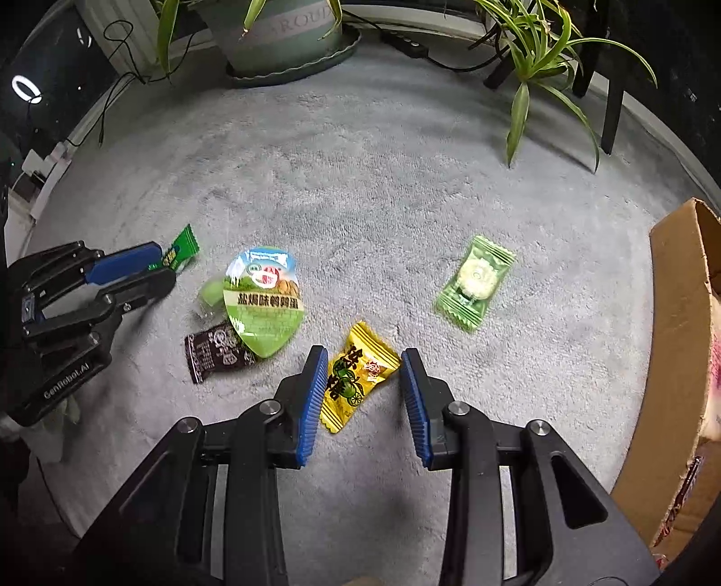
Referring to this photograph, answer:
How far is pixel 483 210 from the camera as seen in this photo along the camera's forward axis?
0.146 metres

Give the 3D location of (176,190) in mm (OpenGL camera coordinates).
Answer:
(-147, 75, -174)

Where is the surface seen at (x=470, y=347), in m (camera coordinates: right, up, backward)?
(0.052, -0.030, -0.125)

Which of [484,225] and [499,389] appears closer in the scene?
[499,389]

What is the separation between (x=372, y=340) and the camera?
0.126 metres

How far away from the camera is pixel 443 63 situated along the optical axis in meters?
0.198

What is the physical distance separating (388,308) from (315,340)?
3.9cm

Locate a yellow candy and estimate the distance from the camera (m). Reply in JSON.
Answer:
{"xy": [358, 381], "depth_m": 0.120}

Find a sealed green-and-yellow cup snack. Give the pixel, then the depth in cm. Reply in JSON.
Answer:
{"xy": [264, 300], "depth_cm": 12.2}

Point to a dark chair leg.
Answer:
(611, 117)

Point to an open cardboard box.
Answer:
(676,343)

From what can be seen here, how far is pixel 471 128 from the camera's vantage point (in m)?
0.167

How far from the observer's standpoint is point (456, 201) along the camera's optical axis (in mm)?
149

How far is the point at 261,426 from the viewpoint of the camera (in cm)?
6.8

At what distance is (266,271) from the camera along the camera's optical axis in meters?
0.127

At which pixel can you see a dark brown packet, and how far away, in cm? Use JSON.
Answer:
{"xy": [216, 354], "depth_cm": 12.4}

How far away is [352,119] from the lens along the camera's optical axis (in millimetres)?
177

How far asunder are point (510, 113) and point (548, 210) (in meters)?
0.098

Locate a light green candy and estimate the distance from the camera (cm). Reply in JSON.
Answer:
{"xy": [476, 282], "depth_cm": 13.3}

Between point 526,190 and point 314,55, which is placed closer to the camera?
point 526,190

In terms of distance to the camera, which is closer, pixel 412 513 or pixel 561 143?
pixel 412 513

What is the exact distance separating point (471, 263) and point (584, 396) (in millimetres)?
103

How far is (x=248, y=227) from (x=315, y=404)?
113 mm
